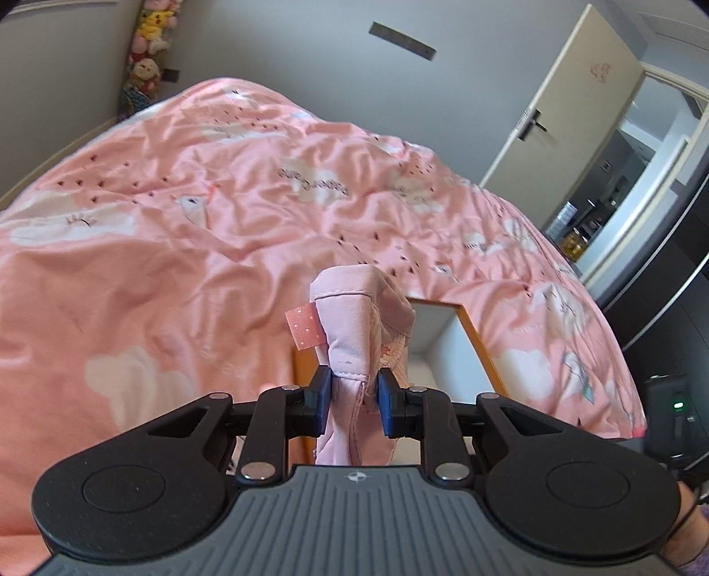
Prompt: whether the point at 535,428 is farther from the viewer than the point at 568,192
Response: No.

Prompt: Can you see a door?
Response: Yes.

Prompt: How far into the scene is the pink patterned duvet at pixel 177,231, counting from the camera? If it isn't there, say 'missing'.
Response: 0.42 metres.

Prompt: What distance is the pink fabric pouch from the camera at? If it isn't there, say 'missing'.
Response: 0.14 metres.

